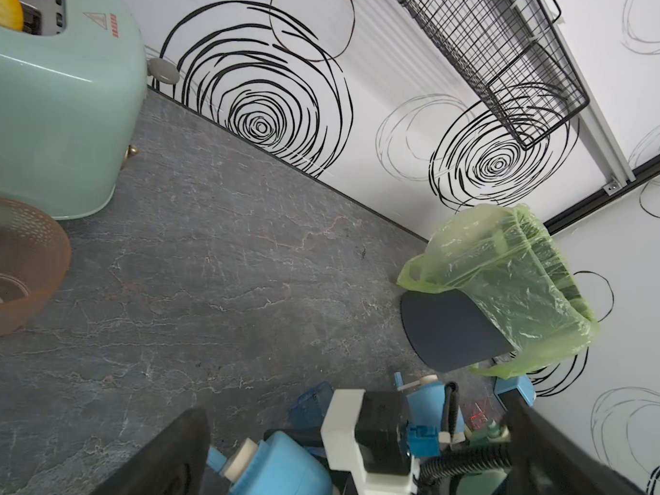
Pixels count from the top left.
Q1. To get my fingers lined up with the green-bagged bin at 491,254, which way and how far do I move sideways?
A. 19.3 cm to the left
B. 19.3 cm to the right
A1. B.

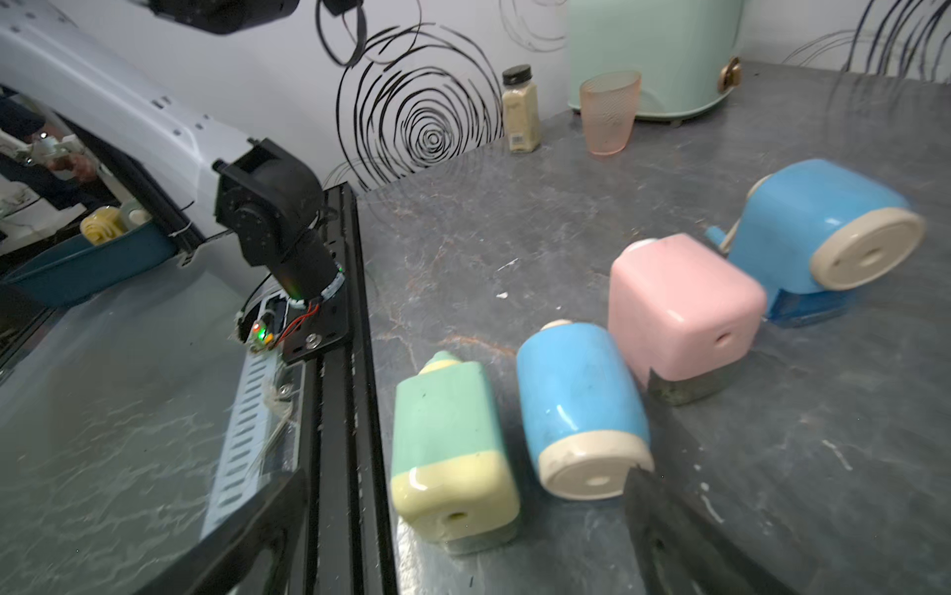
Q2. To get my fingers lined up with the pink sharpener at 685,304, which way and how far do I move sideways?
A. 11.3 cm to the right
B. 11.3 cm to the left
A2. A.

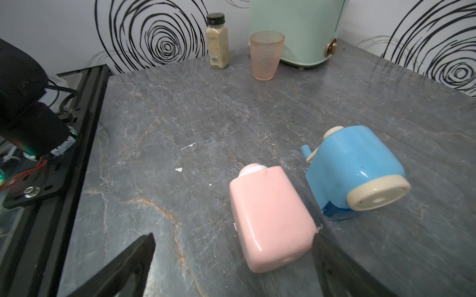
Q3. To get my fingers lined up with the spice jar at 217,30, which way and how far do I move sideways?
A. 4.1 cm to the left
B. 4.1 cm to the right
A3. A.

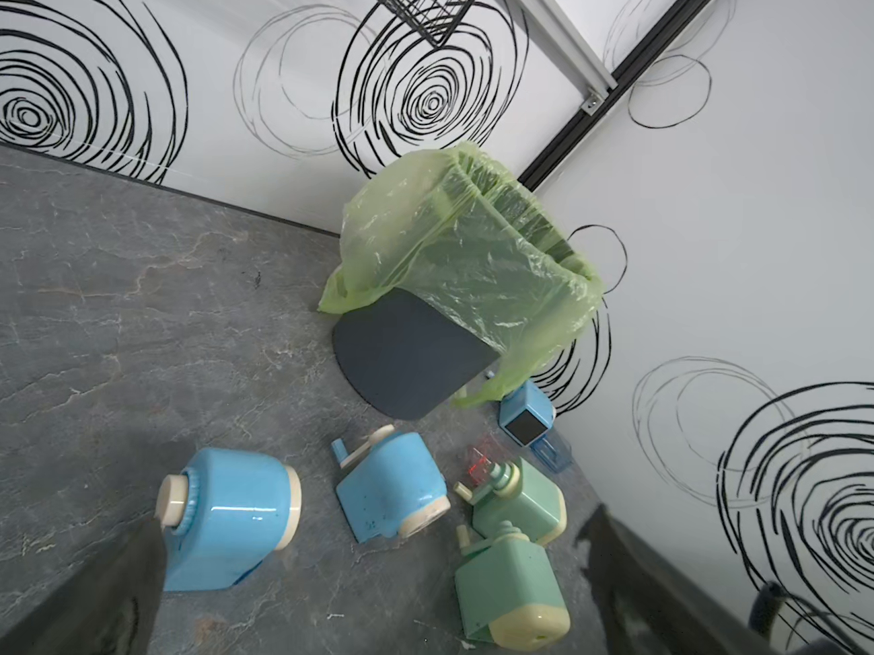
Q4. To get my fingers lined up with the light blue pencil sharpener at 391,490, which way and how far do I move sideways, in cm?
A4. 1.6 cm to the right

